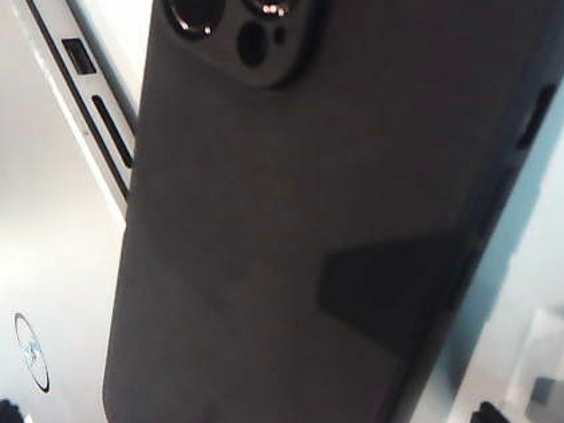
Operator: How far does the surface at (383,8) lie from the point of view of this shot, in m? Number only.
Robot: 0.090
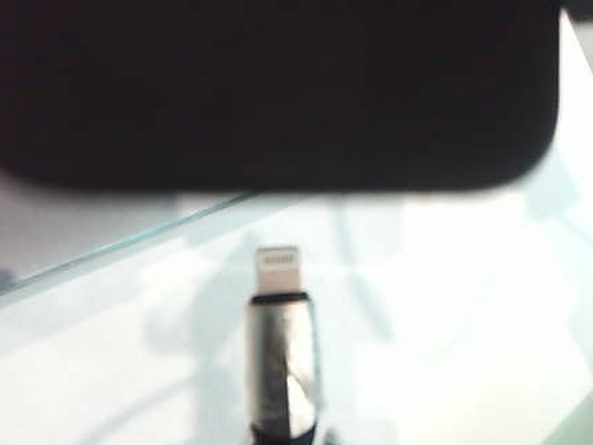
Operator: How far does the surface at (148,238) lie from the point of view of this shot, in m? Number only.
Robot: 0.207
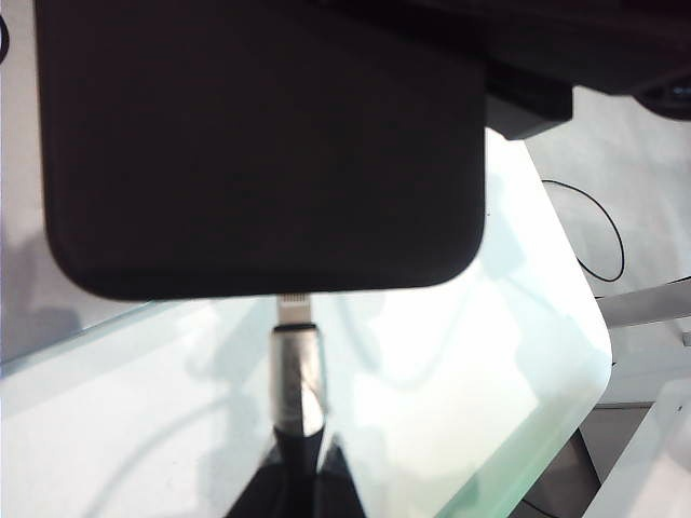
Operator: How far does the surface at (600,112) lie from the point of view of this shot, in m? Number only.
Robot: 2.070
